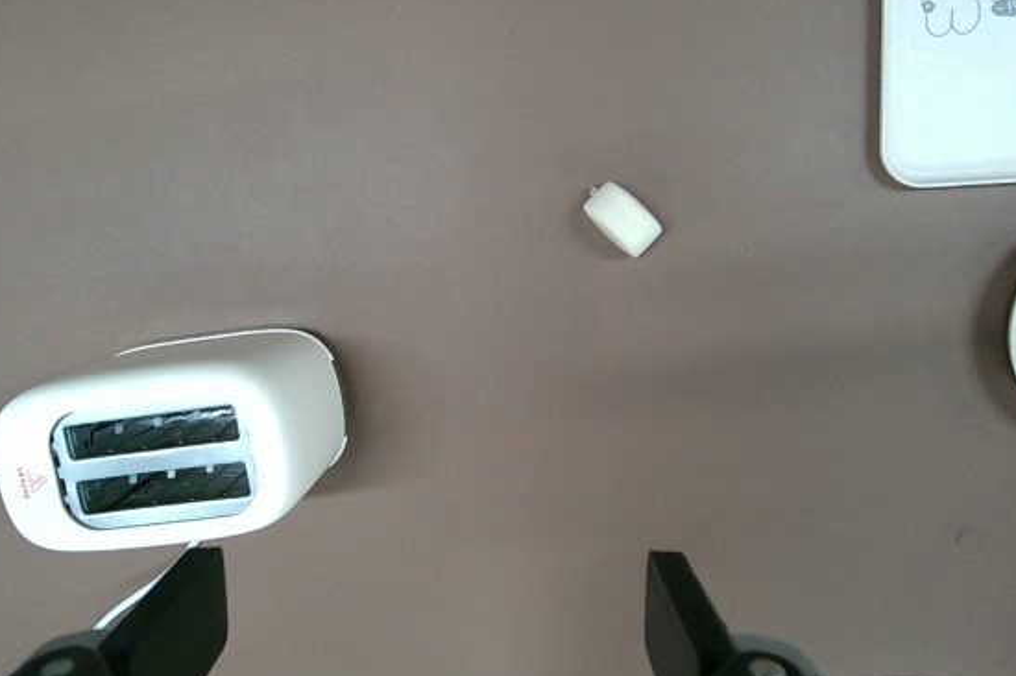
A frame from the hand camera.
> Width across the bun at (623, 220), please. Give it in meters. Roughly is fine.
It's about 0.04m across.
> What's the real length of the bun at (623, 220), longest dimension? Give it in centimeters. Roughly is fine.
My estimate is 7cm.
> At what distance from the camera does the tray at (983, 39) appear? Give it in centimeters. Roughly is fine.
I'd say 58cm.
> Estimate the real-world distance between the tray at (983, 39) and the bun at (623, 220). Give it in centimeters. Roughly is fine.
Estimated: 33cm.
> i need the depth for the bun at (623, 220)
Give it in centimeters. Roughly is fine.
It's about 59cm away.
